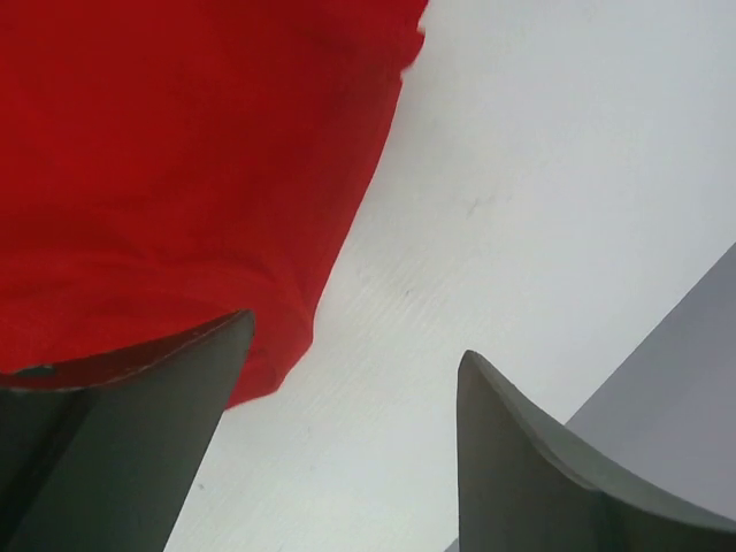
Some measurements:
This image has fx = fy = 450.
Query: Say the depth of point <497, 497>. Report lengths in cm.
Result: Approx. 9.7 centimeters
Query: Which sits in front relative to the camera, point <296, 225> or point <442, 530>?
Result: Point <296, 225>
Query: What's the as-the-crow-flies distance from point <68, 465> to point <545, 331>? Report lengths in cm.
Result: Approx. 31.7 centimeters
